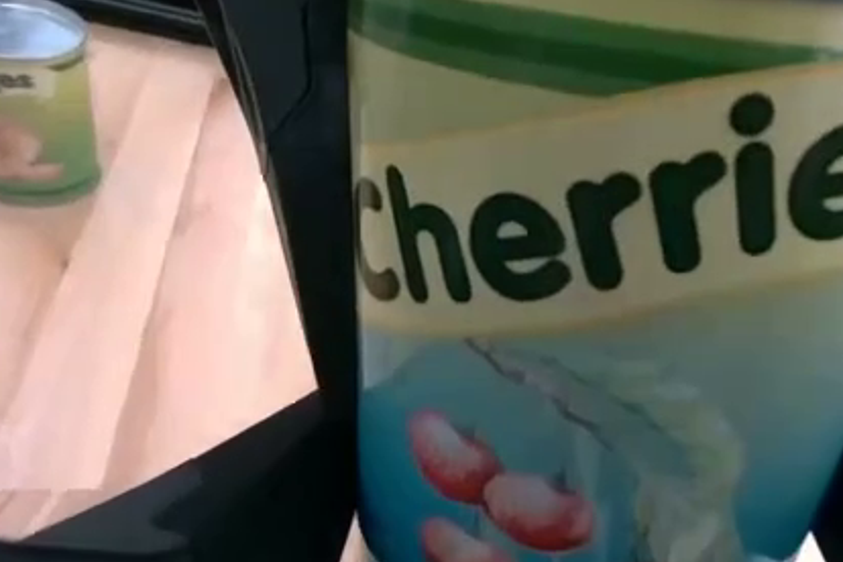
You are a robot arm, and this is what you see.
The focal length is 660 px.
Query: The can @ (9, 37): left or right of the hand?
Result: Relative to my fingers, the can @ (9, 37) is on my left.
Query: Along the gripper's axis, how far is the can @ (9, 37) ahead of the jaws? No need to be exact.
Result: The fingertips would come level with the can @ (9, 37) after a forward move of 266 mm.
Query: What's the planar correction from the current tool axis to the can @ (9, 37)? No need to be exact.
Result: Aligning the claw with the can @ (9, 37) in the end effector's frame takes 275 mm to the left and 57 mm up.
